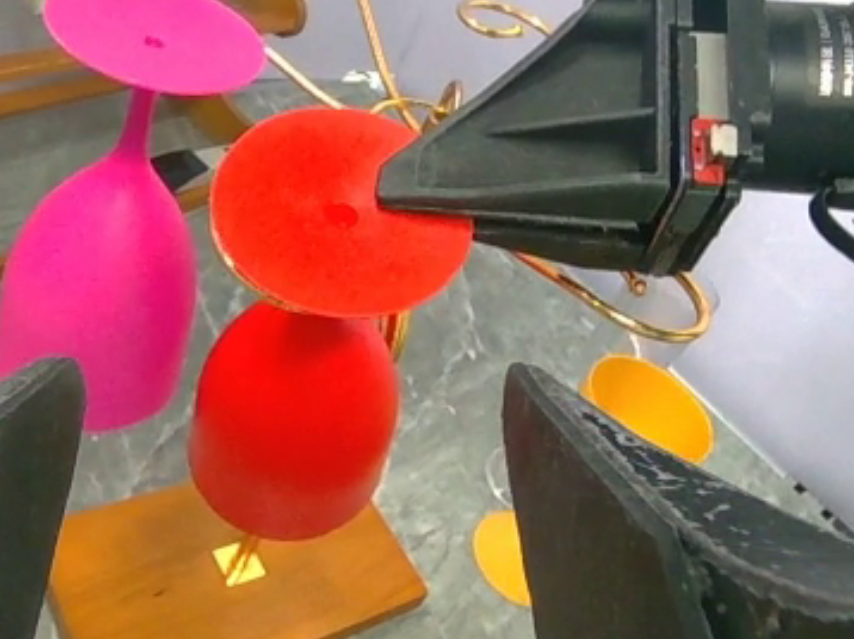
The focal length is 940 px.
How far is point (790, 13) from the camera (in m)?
0.262
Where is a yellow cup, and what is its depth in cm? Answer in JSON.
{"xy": [642, 394], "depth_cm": 58.1}
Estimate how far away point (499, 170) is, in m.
0.267
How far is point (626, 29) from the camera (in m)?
0.274
